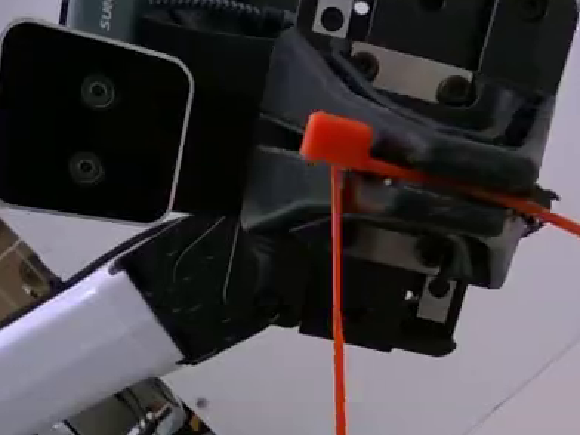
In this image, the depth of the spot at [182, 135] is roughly 14.7 centimeters.
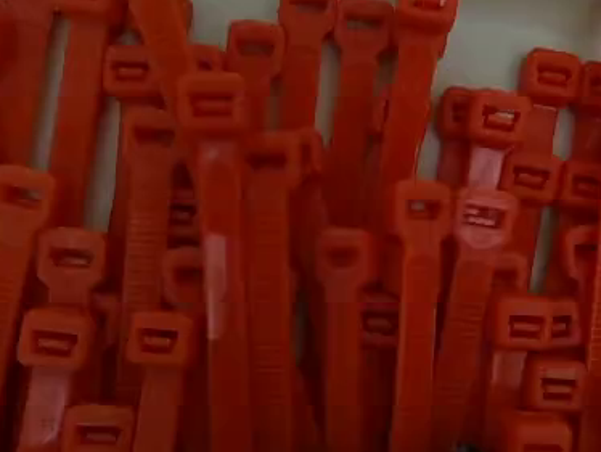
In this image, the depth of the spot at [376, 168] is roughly 10.1 centimeters.
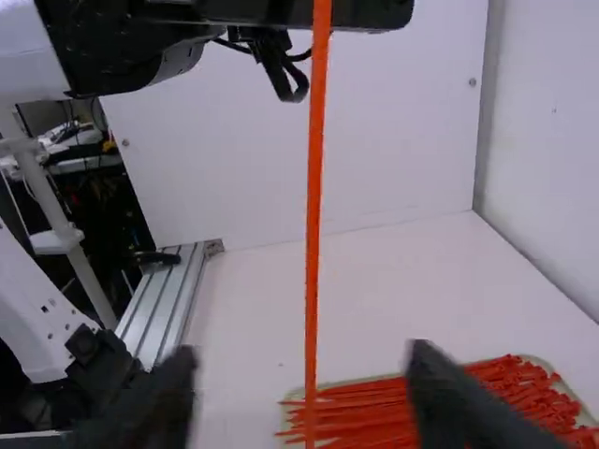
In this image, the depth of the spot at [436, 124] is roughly 79.2 centimeters.
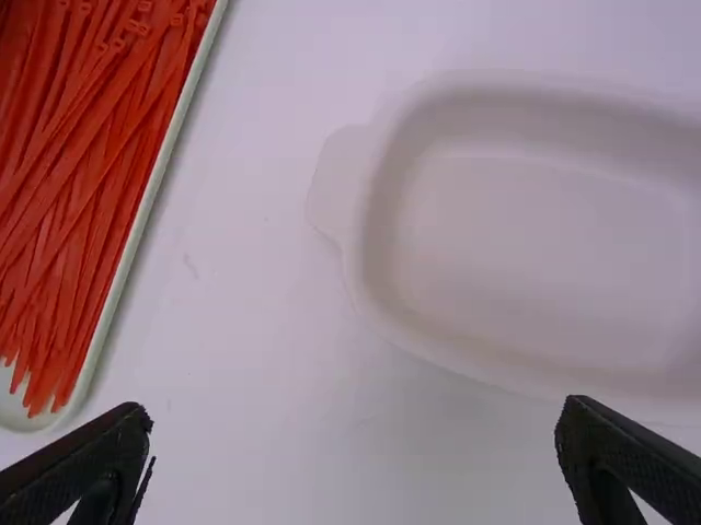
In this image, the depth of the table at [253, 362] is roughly 24.4 centimeters.
